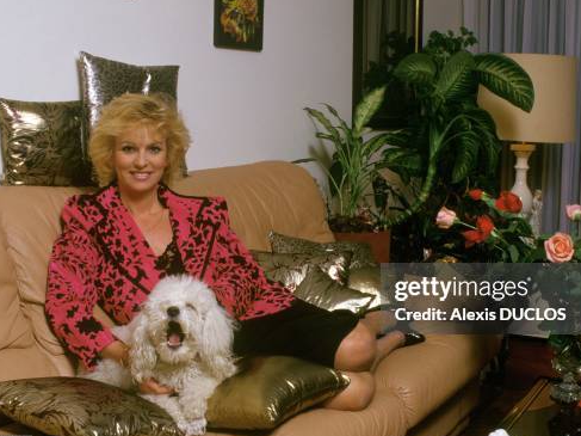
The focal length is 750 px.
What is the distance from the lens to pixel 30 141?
208 cm

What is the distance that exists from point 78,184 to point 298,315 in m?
0.75

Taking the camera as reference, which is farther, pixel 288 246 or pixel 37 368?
pixel 288 246

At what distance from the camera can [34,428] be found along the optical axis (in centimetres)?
161

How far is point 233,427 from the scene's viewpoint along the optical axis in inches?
68.2

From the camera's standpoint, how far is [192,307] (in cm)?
164

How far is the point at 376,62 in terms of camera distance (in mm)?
4147

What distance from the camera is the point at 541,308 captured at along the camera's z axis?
6.58 ft

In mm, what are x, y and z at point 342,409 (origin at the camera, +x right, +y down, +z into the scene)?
(137, 498, 1959)

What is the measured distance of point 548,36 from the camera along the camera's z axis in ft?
13.9

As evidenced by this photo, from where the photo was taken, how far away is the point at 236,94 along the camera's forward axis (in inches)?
121

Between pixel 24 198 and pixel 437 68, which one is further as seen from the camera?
pixel 437 68

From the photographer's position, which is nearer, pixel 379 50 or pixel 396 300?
pixel 396 300

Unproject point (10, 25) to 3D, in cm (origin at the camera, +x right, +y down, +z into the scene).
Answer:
(-78, -54, 212)

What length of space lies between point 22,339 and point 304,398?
71 cm

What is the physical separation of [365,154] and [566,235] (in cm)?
158

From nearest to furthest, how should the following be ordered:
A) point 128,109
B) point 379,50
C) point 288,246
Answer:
point 128,109, point 288,246, point 379,50

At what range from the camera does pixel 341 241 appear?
2.87 meters

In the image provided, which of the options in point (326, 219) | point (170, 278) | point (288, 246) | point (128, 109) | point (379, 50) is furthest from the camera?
point (379, 50)

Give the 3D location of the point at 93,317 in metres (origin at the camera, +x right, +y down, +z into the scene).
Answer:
(-0.48, 0.24, 1.86)

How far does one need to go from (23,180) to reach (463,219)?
7.02 ft

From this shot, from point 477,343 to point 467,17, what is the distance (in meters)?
2.50

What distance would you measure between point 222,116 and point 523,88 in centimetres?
137
